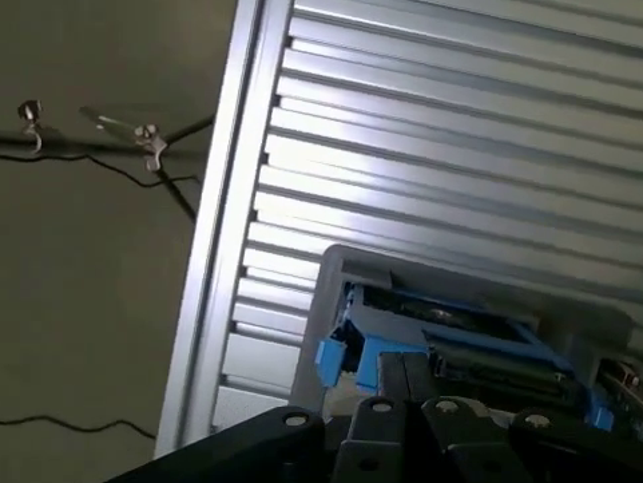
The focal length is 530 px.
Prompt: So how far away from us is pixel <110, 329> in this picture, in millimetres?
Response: about 1318 millimetres

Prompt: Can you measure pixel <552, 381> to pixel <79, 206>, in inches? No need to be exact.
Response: about 50 inches

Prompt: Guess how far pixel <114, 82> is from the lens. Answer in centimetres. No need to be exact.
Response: about 126 centimetres

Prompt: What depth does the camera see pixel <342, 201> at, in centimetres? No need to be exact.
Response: about 36 centimetres

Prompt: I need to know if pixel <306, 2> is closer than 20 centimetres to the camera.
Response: no

